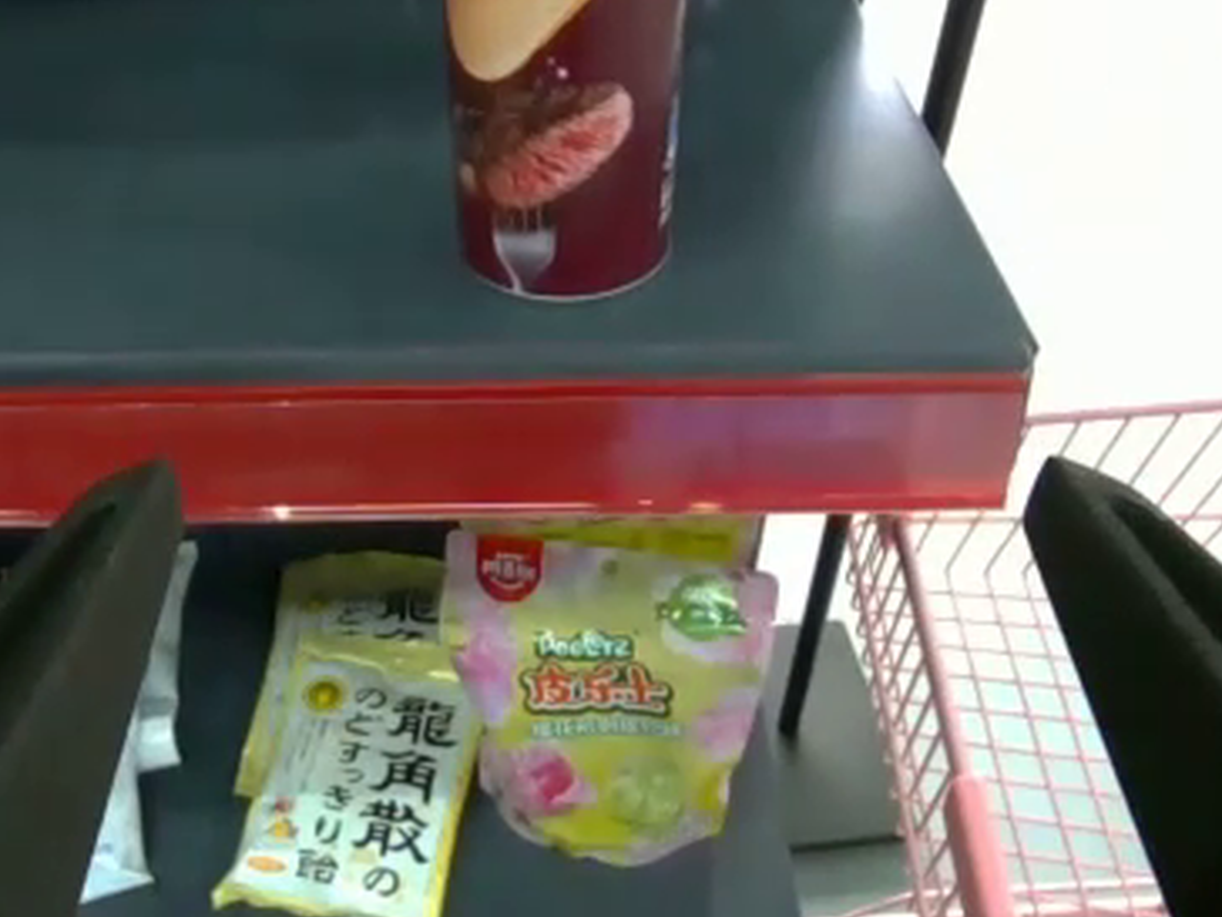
How wide is the yellow packet at column 350, row 834, so I know how far to open the claw?
a. 183 millimeters
b. 74 millimeters
c. 47 millimeters
d. 117 millimeters

d.

